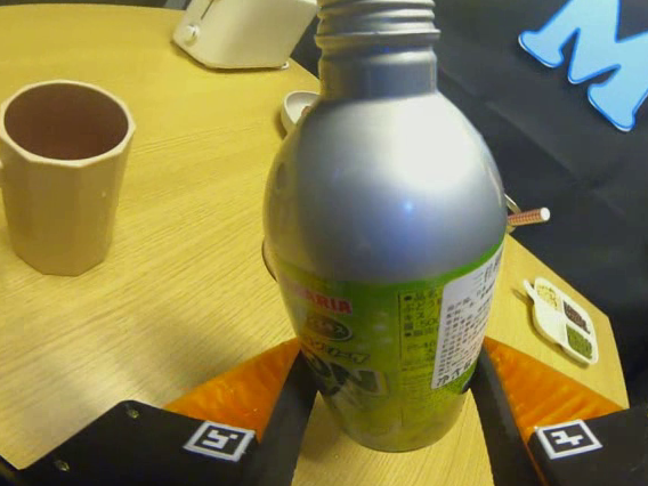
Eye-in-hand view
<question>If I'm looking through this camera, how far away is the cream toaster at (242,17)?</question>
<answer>43.8 cm</answer>
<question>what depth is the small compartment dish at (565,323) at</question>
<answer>40.6 cm</answer>
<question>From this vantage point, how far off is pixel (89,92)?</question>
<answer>18.7 cm</answer>
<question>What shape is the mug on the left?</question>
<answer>It is roughly cylindrical with flat, faceted sides.</answer>
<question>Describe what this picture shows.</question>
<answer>A gripper with black and orange fingers holds a silver and green bottle over a wooden table, with a mug, a whitish appliance, and small dishes around it.</answer>
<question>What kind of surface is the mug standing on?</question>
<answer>A light wood-grain tabletop</answer>
